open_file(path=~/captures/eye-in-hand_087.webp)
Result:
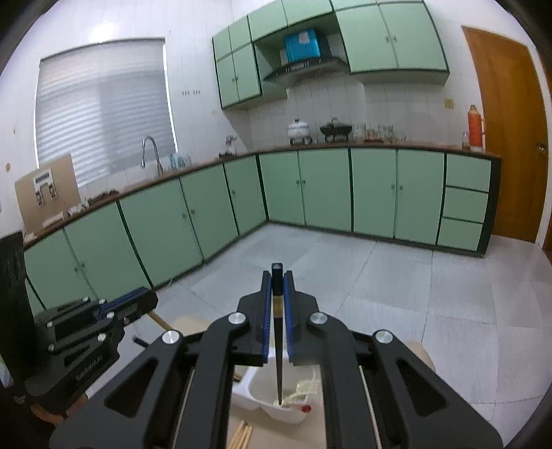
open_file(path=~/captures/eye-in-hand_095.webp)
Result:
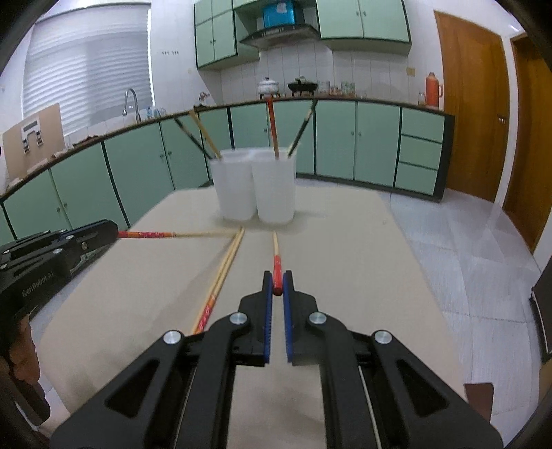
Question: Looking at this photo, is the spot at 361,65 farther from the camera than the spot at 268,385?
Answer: Yep.

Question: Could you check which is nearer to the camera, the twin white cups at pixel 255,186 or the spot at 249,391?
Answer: The spot at 249,391.

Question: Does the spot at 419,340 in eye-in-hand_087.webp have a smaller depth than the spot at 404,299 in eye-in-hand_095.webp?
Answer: Nope.

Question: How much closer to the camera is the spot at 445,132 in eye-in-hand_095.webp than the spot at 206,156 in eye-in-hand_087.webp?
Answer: 1.01 metres.

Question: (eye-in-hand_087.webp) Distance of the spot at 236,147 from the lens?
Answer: About 2.42 metres.

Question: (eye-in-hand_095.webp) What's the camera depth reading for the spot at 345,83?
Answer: About 1.41 metres.

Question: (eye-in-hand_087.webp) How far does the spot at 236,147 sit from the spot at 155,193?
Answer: About 1.41 metres.

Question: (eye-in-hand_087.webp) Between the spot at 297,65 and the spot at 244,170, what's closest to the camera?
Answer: The spot at 297,65.

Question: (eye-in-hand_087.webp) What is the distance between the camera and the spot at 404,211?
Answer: About 1.37 metres.

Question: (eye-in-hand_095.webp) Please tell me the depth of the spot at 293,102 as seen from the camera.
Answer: About 1.63 metres.

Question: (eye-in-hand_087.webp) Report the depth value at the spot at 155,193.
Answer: About 1.27 metres.

